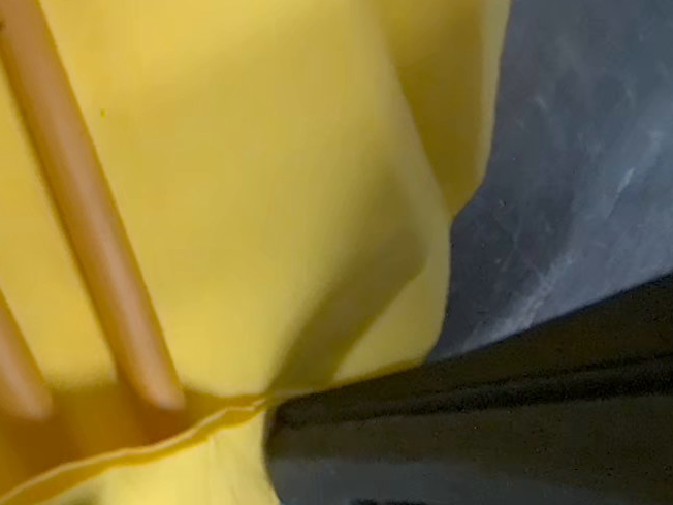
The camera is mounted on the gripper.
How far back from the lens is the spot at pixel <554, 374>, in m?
0.122 m
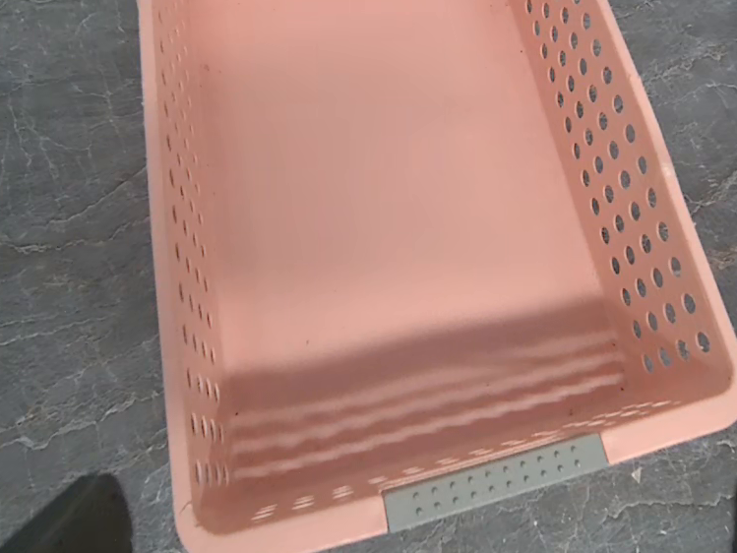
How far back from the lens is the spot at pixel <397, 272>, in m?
0.339 m
